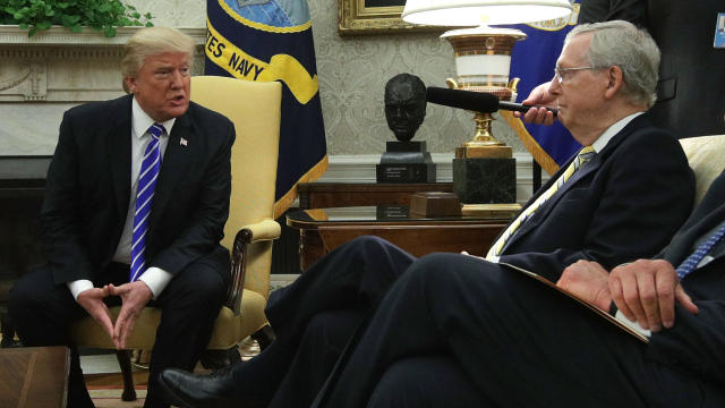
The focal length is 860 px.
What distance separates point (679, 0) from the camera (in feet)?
9.07

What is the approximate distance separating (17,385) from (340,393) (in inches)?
26.1

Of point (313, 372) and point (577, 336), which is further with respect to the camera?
point (313, 372)

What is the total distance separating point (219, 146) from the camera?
9.20ft

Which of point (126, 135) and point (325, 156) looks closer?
point (126, 135)

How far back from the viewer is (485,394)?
1.50 meters

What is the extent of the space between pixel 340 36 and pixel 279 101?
134 cm

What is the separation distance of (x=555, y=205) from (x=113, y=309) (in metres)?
1.33

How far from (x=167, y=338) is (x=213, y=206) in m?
0.47

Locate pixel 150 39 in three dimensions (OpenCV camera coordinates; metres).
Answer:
(-0.66, -0.52, 2.68)

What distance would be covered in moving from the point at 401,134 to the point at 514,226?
5.87 feet

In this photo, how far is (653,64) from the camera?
77.6 inches

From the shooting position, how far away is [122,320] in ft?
7.99

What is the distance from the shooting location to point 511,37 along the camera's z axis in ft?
9.55

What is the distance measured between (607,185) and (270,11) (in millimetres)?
2532

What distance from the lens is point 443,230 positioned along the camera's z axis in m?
2.63

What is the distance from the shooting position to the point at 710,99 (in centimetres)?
271

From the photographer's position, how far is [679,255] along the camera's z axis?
1598mm

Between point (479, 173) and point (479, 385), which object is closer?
point (479, 385)

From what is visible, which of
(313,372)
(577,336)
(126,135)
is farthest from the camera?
(126,135)

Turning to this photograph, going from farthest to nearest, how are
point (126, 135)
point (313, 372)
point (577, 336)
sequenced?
1. point (126, 135)
2. point (313, 372)
3. point (577, 336)

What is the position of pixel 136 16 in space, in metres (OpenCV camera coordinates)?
(-1.13, -0.94, 4.29)

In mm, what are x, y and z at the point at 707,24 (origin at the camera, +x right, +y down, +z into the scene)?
(1092, -569, 2715)
